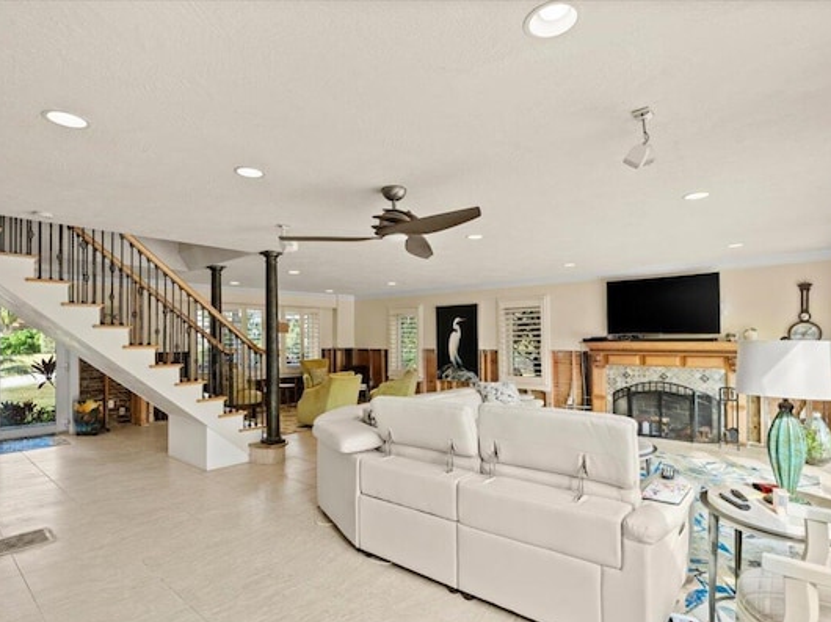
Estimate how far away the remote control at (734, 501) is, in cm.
231.8
